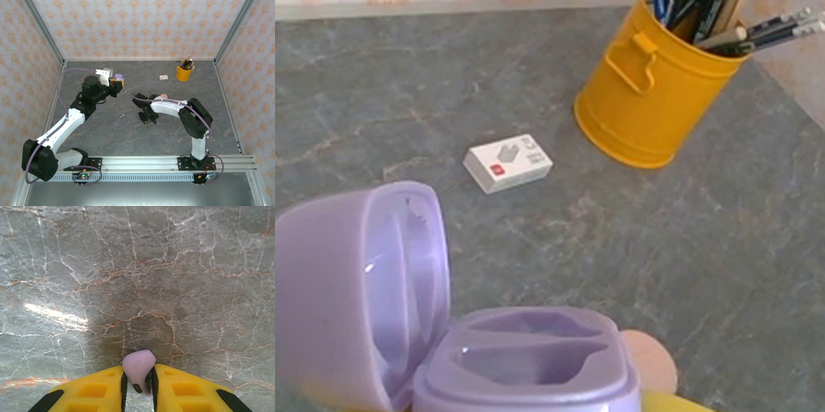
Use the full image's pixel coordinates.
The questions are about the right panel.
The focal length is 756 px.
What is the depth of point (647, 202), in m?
0.56
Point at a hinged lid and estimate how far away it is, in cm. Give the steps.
Location: (350, 293)
Edges: (347, 192), (347, 407)
Span in the image = 407 − 192 = 215 px
Physical span ≈ 2.1 cm
Distance = focal length × physical span / span in the image = 756 × 2.1 / 215 = 7.4 cm
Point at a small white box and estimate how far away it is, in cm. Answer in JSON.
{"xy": [509, 164], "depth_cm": 51.0}
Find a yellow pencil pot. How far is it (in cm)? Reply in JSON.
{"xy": [651, 87], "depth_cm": 53.1}
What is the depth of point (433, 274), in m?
0.09
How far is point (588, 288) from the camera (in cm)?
48.0
